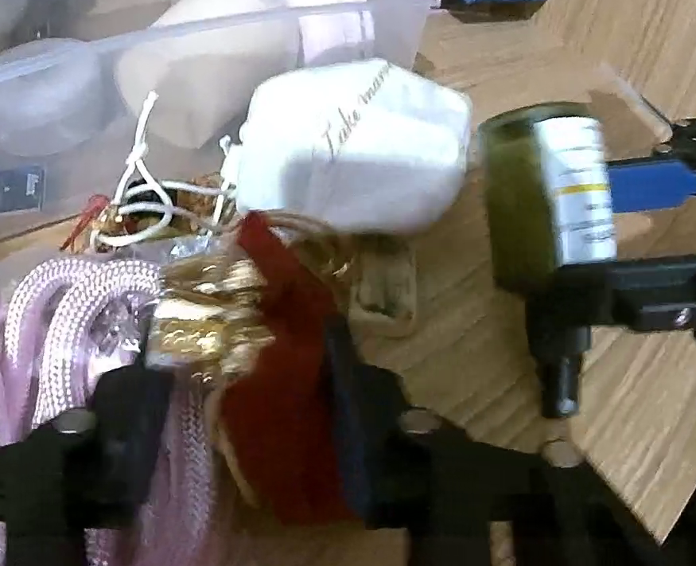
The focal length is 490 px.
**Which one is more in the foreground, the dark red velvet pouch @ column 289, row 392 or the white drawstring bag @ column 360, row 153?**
The dark red velvet pouch.

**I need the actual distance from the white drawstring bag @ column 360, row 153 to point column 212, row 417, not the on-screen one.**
9.2 centimeters.

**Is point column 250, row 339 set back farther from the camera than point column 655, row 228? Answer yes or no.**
No.

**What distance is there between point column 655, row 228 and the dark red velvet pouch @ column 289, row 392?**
24.1 centimeters.

